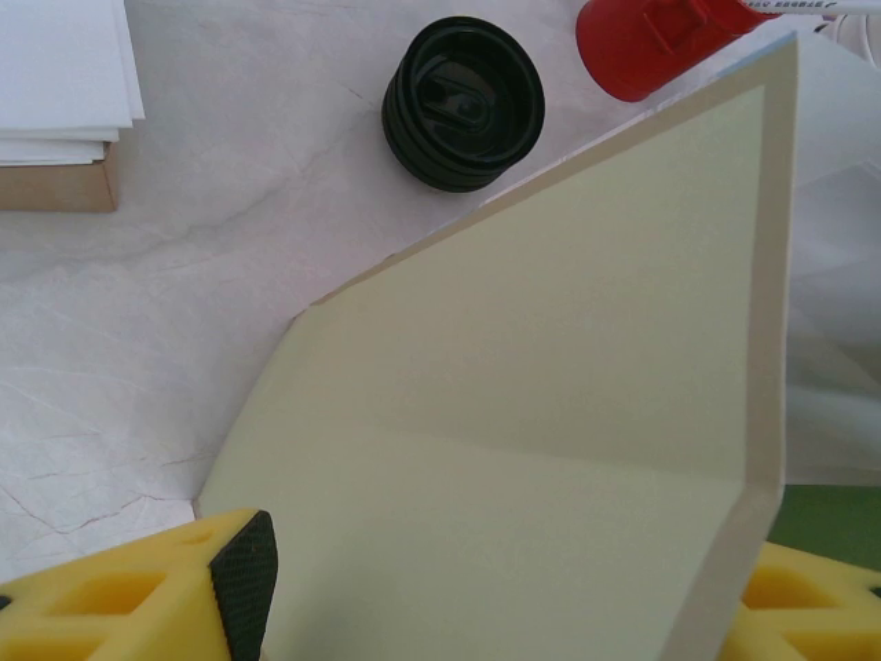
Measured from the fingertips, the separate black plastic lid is 28.6 cm away.
